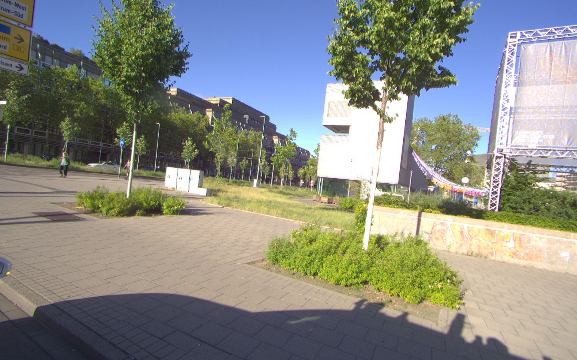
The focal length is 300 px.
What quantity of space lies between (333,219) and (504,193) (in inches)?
341

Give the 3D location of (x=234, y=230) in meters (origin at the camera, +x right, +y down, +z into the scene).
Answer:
(-1.39, 1.02, 7.43)

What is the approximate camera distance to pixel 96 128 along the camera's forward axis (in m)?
55.3

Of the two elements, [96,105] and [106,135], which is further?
[106,135]

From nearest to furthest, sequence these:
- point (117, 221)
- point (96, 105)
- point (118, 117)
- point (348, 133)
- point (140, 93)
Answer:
point (117, 221) → point (140, 93) → point (348, 133) → point (96, 105) → point (118, 117)

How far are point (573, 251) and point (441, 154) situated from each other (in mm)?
63902

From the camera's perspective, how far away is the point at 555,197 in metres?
12.6

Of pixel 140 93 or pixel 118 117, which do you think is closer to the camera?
pixel 140 93

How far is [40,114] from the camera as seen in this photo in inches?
1934

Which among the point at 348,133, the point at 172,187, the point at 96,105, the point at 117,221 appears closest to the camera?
the point at 117,221

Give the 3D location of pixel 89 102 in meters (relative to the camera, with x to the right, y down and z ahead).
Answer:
(-35.48, -14.56, 52.40)

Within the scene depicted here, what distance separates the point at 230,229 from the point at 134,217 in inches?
103

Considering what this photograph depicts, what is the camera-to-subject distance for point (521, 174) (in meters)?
14.7

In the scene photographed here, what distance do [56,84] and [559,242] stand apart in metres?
75.3

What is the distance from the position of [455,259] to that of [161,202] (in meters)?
8.00

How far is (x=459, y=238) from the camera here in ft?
25.7

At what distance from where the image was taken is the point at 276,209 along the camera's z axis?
38.0ft

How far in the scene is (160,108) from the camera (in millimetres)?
8960

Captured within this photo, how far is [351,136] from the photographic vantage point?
34095 mm

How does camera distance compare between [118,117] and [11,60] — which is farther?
[118,117]

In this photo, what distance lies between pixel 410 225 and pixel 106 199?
8.26 meters

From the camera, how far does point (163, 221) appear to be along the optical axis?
299 inches

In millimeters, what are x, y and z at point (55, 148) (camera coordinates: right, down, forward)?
(-48729, -8039, 61569)
